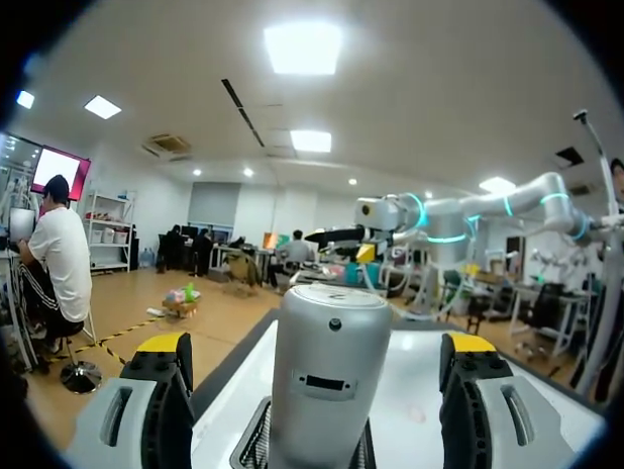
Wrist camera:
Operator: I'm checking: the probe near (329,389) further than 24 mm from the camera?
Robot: yes
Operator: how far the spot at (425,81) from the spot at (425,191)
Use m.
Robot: approx 3.116 m
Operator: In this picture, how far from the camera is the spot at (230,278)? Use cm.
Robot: 381.5 cm from the camera.
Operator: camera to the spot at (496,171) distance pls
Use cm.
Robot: It's roughly 248.2 cm from the lens.
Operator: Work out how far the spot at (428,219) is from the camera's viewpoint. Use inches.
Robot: Its depth is about 18.5 in.
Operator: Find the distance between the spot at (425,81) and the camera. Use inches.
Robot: It's roughly 56.5 in from the lens.
